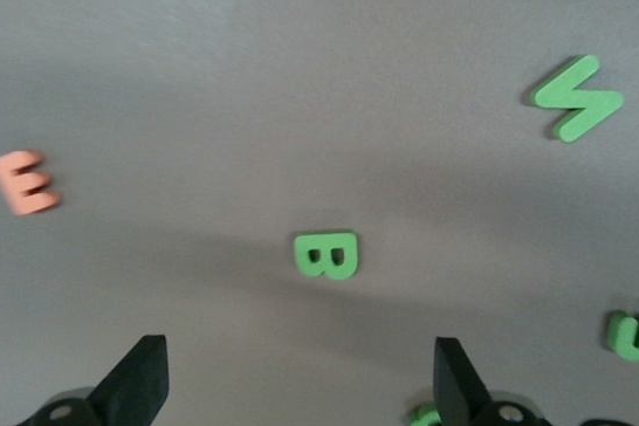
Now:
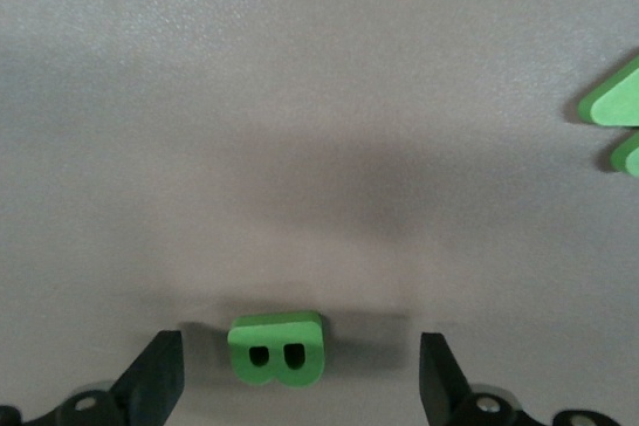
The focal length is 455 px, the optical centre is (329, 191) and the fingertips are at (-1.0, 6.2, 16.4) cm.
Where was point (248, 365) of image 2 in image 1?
[307, 261]
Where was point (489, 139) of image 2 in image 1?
[470, 117]
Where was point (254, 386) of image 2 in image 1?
[311, 277]
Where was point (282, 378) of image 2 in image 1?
[329, 272]
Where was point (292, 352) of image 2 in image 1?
[336, 254]
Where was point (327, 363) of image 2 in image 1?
[359, 263]
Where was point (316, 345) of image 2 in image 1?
[352, 250]
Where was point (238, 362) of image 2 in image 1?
[300, 258]
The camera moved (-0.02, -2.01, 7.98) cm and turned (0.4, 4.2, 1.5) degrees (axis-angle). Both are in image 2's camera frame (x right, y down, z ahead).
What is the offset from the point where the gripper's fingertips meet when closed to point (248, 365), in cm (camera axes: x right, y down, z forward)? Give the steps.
Same point in image 1: (307, 261)
Lens distortion: small
Without the rotation = (307, 261) rotated by (-0.4, -4.2, -1.5) degrees = (275, 266)
Disparity in y = 266 - 365 = -99 px
Pixels from centre = 266 - 191 = 75 px
Depth = (focal length * move down - pixels from centre * move ahead) / disparity = (455 * (-2.01) - 75 * 7.98) / (-99) = (-914.55 - 598.5) / (-99) = -1513.05 / (-99) = 15.3 cm
Right of the camera = (x - centre x) * depth / focal length = (248 - 329) * 15.3 / 455 = -2.7 cm
Down from the camera = (y - centre y) * depth / focal length = (365 - 191) * 15.3 / 455 = 5.9 cm
Offset = (right, down, depth) - fingertips = (-2.7, 5.9, 15.3) - (-1.0, 6.2, 16.4) = (-1.7, -0.3, -1.1) cm
Between the fingers? yes
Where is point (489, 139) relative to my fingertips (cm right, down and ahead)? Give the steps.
Same point in image 1: (470, 117)
Lens distortion: small
Without the rotation = (470, 117) rotated by (-0.4, -4.2, -1.5) degrees = (432, 119)
Disparity in x = 432 - 489 = -57 px
Pixels from centre = 432 - 329 = 103 px
Depth = (focal length * move right - pixels from centre * move ahead) / disparity = (455 * (-0.02) - 103 * 7.98) / (-57) = (-9.1 - 821.94) / (-57) = -831.04 / (-57) = 14.6 cm
Right of the camera = (x - centre x) * depth / focal length = (489 - 329) * 14.6 / 455 = 5.1 cm
Down from the camera = (y - centre y) * depth / focal length = (139 - 191) * 14.6 / 455 = -1.7 cm
Offset = (right, down, depth) - fingertips = (5.1, -1.7, 14.6) - (-1.0, 6.2, 16.4) = (6.1, -7.9, -1.8) cm
Between the fingers? no
